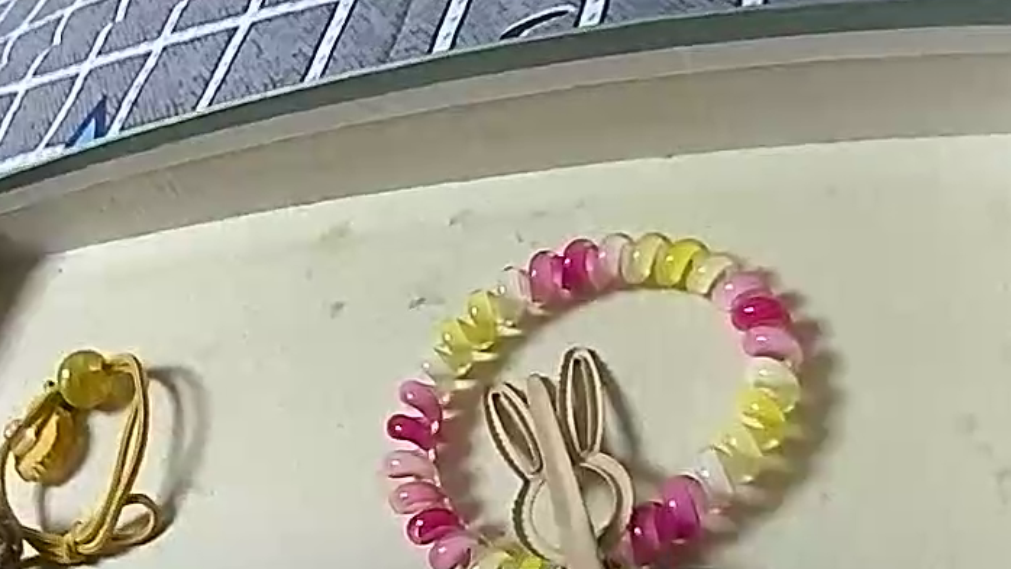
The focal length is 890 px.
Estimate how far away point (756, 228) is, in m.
0.16
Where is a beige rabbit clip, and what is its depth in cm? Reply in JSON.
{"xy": [543, 426], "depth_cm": 14.9}
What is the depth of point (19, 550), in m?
0.16
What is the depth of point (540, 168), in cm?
17.9
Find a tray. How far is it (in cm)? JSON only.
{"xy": [1010, 563], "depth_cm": 12.4}
